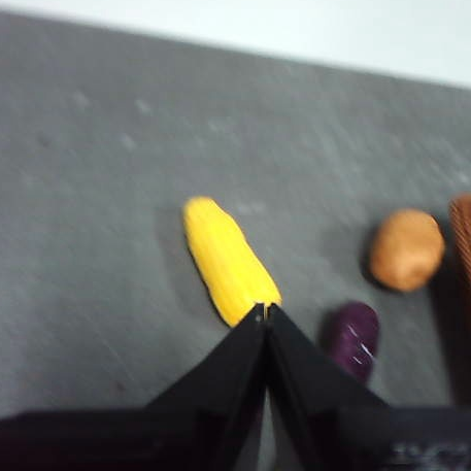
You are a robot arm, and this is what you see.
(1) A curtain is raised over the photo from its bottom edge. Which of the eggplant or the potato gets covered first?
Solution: the eggplant
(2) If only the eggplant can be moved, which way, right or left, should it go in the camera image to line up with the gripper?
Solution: left
